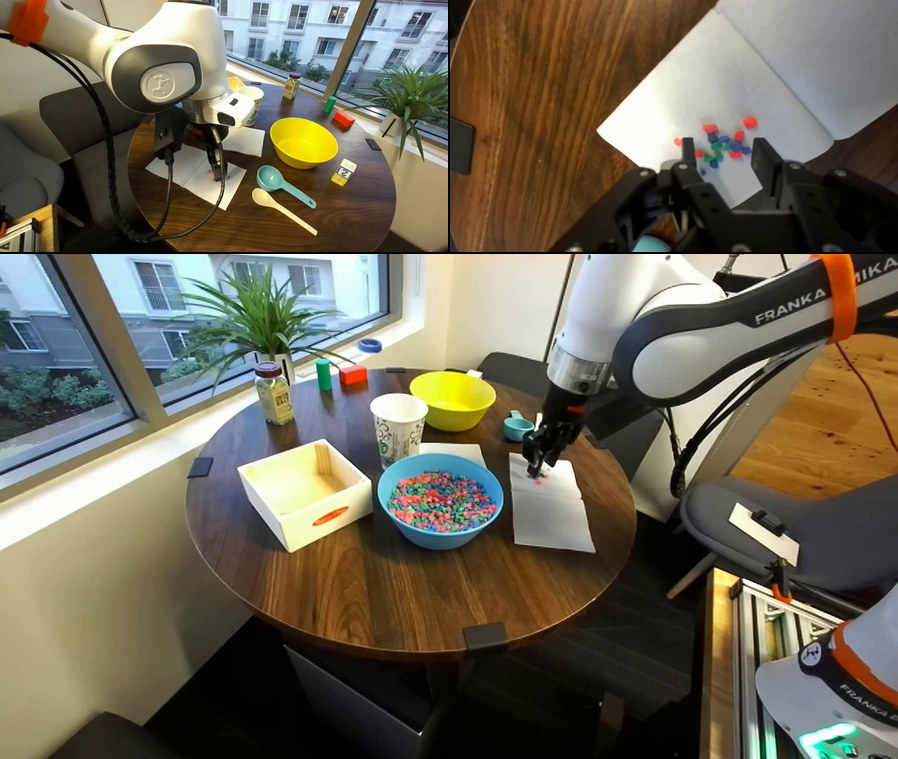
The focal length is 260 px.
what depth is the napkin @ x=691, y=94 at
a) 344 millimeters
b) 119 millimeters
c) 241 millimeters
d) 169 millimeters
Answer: d
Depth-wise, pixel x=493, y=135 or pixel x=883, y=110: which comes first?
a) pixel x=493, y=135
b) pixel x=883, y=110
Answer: b
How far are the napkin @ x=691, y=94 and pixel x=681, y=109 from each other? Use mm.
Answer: 12 millimeters.
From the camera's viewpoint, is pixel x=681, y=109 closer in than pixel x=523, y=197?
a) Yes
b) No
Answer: a
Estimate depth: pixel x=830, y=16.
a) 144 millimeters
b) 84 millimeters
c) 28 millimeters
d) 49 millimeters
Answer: a
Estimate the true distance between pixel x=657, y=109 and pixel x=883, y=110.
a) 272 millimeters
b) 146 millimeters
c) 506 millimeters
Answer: b
